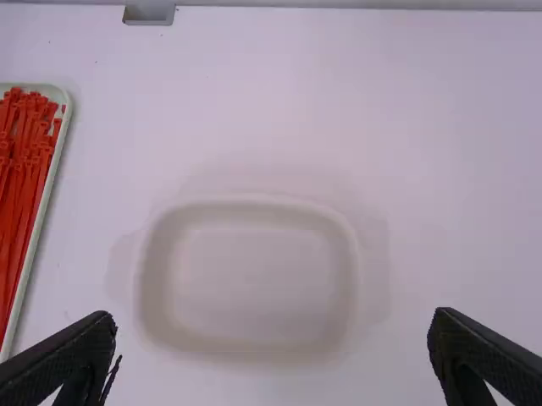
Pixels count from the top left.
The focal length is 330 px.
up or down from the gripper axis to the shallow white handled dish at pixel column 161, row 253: down
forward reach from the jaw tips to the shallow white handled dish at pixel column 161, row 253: 0.19 meters
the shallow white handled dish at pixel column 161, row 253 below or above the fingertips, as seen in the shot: above
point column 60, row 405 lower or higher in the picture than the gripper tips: lower
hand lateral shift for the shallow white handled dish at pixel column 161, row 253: 0.10 meters to the left
